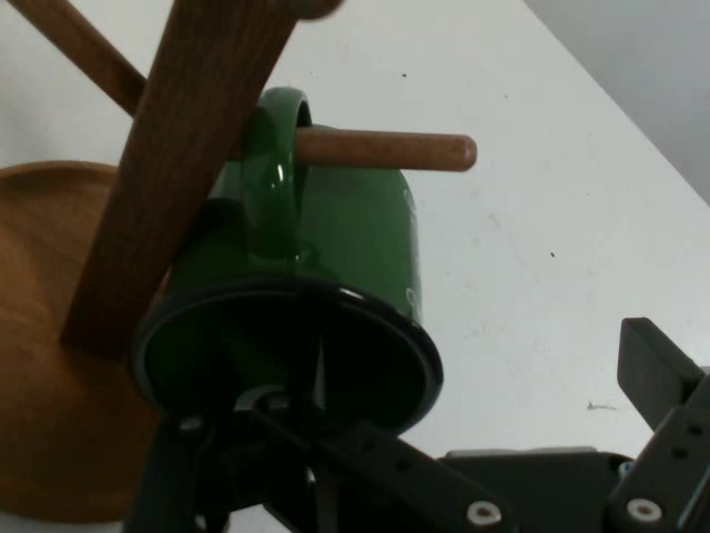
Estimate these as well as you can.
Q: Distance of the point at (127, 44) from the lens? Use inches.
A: ~14.0in
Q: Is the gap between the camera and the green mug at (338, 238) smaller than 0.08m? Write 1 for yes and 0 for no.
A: 0
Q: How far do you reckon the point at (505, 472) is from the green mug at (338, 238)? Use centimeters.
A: ~7.9cm
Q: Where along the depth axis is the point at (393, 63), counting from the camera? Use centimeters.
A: ~45.8cm
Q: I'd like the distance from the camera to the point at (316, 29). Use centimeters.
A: ~43.7cm
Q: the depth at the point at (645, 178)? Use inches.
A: ~21.3in
